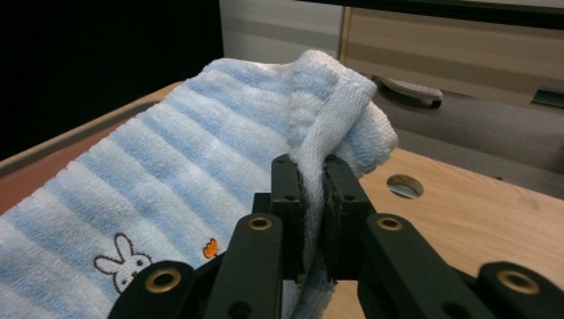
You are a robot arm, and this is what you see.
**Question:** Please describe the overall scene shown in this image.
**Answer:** A black two-jaw gripper is pinching a blue and white striped towel decorated with an embroidered white rabbit. Beneath and beside the towel is a light wooden surface with a round hole in it. Grey and beige panels and a dark area are visible in the background.

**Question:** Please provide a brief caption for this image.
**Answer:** Robotic gripper grasping a striped towel

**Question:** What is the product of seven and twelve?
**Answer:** Eighty-four

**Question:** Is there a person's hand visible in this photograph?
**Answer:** No, there is not.

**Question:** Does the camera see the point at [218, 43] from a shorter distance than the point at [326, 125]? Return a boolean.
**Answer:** false

